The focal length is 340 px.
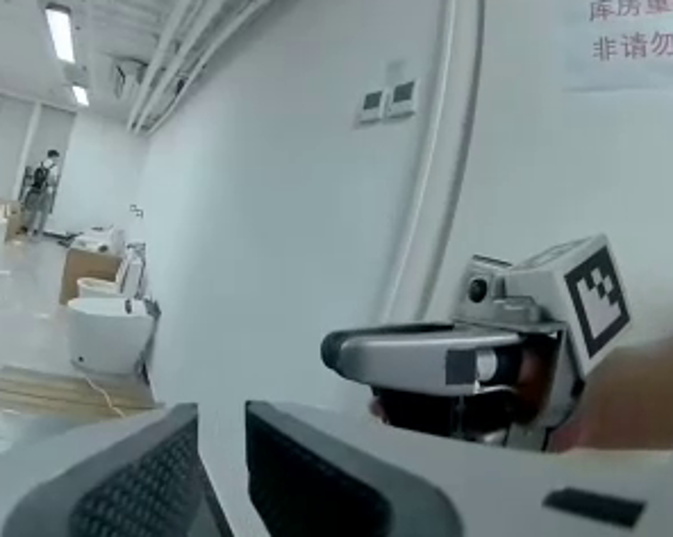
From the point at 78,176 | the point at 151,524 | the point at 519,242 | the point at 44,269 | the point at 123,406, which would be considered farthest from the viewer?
the point at 78,176

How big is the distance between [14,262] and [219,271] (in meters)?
3.794

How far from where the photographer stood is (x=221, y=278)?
5.068 ft

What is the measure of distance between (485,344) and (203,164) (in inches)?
89.29

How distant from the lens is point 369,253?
84.8 centimetres

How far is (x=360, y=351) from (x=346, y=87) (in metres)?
1.006

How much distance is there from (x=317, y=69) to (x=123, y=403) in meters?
2.041

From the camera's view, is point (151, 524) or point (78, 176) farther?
point (78, 176)

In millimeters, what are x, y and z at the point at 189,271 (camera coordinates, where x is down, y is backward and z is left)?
(34, -1941, 871)

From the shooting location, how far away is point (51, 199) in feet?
12.609

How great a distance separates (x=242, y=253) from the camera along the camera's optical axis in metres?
1.423

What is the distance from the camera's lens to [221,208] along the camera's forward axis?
5.591 ft

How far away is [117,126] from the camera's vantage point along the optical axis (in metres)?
4.135

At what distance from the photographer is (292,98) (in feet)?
4.218

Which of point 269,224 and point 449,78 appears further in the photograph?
point 269,224

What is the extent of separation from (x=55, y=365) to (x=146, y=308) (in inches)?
31.95

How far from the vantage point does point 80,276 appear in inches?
108.79

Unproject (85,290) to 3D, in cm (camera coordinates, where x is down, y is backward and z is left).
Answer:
(25.2, -249.5, 218.5)

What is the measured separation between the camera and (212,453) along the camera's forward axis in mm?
1309

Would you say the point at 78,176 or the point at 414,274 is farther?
the point at 78,176

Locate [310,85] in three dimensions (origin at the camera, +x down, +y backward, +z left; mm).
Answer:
(-679, -1189, 66)

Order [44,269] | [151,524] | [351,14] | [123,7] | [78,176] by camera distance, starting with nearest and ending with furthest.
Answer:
[151,524]
[351,14]
[123,7]
[44,269]
[78,176]

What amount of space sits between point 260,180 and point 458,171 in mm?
928
